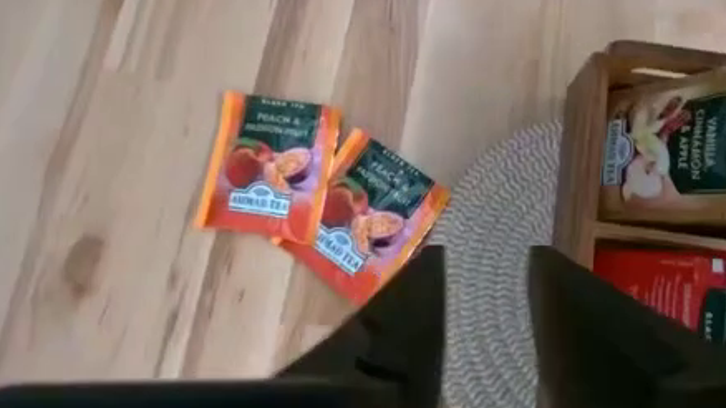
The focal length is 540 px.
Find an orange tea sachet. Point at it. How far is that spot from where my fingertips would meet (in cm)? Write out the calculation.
Where the fingertips would meet: pixel (495, 264), depth ≈ 10.9 cm
Orange tea sachet: pixel (277, 133), depth ≈ 29.4 cm
Forward = object depth - fingertip depth = 29.4 - 10.9 = 18.5 cm
Right of the fingertips ≈ -10.1 cm
Down from the fingertips ≈ -4.0 cm
Distance = √(forward² + right² + down²) = √(18.5² + (-10.1)² + (-4.0)²) = 21.5 cm
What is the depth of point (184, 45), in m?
0.31
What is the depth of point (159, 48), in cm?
30.6
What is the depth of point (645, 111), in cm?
24.8
